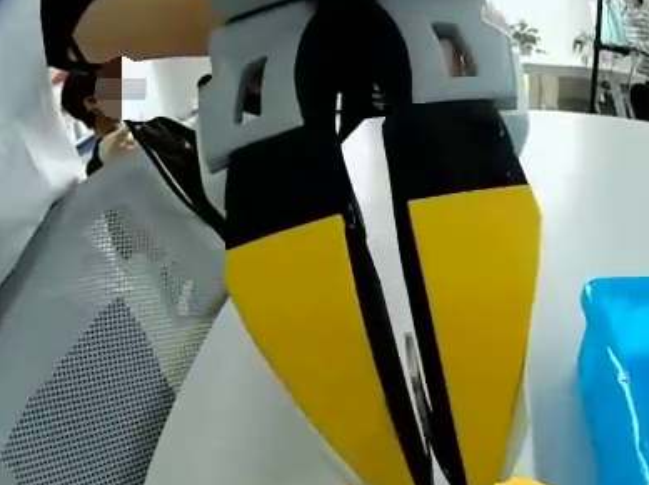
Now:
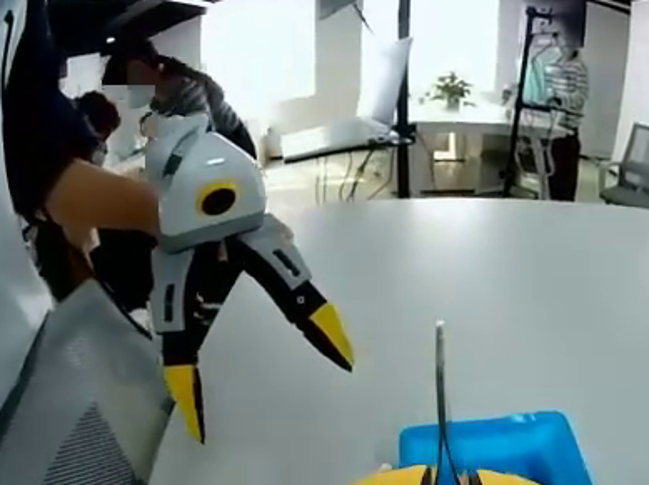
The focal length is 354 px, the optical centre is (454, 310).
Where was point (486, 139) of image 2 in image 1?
[562, 83]
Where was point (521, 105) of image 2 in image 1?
[599, 47]
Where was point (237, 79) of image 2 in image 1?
hidden
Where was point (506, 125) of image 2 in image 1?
[584, 68]
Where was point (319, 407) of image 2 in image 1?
hidden
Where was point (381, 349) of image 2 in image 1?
hidden
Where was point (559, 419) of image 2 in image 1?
out of view
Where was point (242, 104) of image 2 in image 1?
hidden
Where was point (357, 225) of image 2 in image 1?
hidden
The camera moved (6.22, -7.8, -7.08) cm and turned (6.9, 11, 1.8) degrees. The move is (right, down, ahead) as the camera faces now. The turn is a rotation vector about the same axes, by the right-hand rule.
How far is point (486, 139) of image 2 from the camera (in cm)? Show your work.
Match in image 1: (562, 83)
Lens distortion: too large to triangulate
Estimated depth ≈ 262.0 cm
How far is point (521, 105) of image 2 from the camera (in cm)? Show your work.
Match in image 1: (599, 47)
Lens distortion: too large to triangulate
Estimated depth ≈ 158.7 cm
